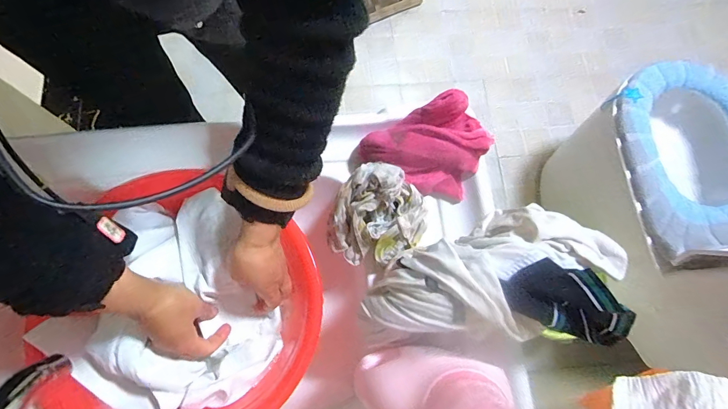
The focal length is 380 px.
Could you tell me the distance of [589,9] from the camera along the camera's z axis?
1.49 meters

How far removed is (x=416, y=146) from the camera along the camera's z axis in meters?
0.44

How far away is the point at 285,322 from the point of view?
1.633ft

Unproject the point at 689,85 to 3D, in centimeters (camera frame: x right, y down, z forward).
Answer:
(79.7, -29.3, 95.2)

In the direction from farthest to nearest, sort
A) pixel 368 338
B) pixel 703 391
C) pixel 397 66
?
pixel 397 66, pixel 703 391, pixel 368 338

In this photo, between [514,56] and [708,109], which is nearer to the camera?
[708,109]

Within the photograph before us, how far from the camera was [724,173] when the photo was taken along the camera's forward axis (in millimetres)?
913

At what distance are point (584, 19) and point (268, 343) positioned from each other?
1.64m

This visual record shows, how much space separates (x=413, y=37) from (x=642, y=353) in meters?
1.15

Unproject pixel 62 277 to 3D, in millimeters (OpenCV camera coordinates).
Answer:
(-256, 63, 311)

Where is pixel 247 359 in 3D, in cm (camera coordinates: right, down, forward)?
(-15.3, 20.2, 48.3)

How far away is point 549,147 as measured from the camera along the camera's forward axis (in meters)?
1.32

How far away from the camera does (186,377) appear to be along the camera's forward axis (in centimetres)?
44.6

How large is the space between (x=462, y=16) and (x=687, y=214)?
3.239ft

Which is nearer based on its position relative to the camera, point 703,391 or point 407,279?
point 407,279

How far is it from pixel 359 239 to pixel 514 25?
141.8cm

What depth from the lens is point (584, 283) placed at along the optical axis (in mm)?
297

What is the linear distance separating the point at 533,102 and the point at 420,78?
424 mm

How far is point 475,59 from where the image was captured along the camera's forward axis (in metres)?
1.41

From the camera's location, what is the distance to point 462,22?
4.605 ft

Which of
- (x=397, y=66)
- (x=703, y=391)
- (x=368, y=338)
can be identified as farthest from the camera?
(x=397, y=66)

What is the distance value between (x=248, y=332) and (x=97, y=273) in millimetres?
215

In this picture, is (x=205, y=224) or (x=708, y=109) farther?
(x=708, y=109)
